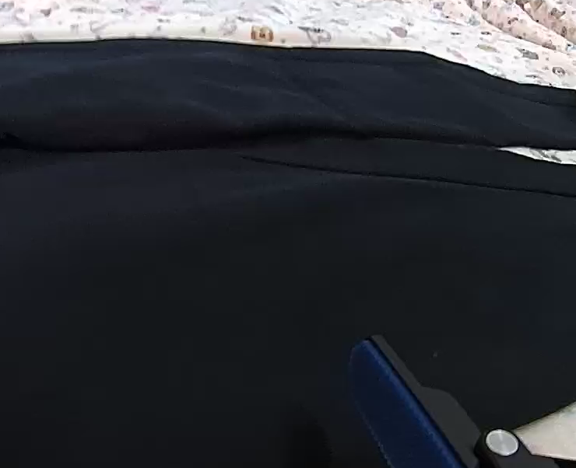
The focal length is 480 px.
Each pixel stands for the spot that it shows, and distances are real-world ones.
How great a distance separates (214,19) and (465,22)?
601mm

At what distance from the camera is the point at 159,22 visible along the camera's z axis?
0.432 m

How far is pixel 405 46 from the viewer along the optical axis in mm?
476

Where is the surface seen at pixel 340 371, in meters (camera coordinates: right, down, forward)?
(0.015, 0.035, 0.120)

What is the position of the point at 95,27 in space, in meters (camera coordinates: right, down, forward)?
(-0.174, -0.198, 0.397)

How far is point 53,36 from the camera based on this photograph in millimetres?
375

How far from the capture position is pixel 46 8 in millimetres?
432

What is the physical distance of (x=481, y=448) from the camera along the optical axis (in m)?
0.073

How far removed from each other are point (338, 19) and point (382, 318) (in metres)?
0.462

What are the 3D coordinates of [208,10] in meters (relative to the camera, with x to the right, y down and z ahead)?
(-0.078, -0.251, 0.493)

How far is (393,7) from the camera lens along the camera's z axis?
0.771 meters

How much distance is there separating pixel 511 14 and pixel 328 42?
75.4 centimetres

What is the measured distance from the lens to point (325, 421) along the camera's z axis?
0.109 meters

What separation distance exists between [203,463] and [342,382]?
0.041 meters

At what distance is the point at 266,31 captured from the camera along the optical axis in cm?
44.4

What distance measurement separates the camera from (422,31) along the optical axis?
622mm
